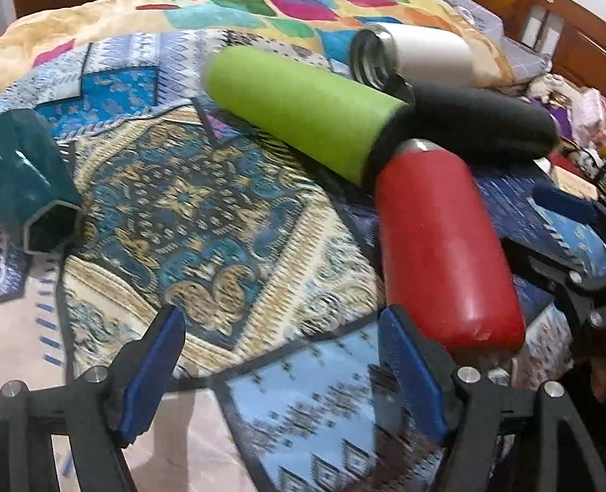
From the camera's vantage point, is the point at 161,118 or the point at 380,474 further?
the point at 161,118

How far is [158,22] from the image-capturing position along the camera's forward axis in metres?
0.404

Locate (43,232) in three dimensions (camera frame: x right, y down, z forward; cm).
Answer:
(-14.8, -0.5, 14.1)

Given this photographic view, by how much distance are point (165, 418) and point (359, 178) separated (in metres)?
0.167

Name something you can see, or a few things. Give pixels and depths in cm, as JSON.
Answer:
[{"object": "red flask", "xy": [446, 250], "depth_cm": 12.0}, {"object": "colourful quilt", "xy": [310, 3], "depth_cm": 64.6}, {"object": "white flask", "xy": [420, 51], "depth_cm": 25.5}, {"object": "dark teal hexagonal cup", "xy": [26, 182], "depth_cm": 12.9}, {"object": "green cup", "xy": [304, 113], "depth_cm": 19.5}, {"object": "black flask", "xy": [488, 119], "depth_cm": 21.9}]

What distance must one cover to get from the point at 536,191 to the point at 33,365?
13.67 inches

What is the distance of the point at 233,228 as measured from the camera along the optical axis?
0.186m

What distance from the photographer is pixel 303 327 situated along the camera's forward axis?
0.498ft

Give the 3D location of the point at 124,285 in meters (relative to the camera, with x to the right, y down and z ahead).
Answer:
(-0.089, 0.021, 0.144)

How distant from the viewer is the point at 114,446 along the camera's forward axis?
5.0 cm

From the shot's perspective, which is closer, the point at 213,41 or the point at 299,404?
the point at 299,404

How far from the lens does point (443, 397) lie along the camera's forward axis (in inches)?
2.74

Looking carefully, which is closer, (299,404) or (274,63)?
(299,404)

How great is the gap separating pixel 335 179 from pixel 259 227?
0.213 ft

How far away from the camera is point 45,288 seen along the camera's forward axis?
0.138 meters

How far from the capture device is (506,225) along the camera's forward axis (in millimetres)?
215

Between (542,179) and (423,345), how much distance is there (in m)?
0.298

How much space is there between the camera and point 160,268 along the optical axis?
0.165 m
